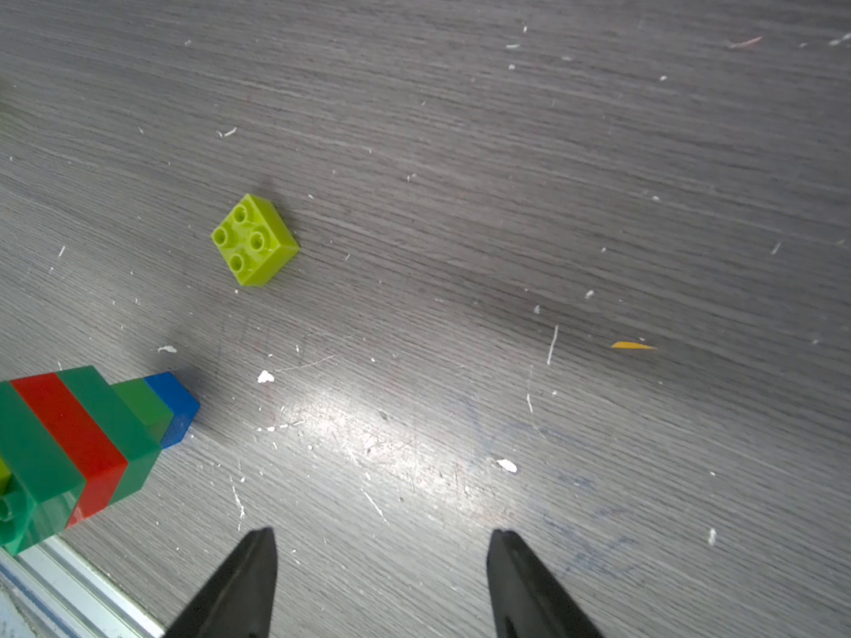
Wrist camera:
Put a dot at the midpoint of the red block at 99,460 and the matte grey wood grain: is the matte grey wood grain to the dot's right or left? Right.
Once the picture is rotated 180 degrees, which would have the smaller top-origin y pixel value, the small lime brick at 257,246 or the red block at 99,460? The red block.
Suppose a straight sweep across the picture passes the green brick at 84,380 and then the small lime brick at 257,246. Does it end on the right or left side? Right.
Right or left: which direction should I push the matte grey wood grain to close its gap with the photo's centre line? Left.
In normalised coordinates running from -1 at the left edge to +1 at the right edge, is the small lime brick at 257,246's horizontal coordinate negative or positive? Negative.
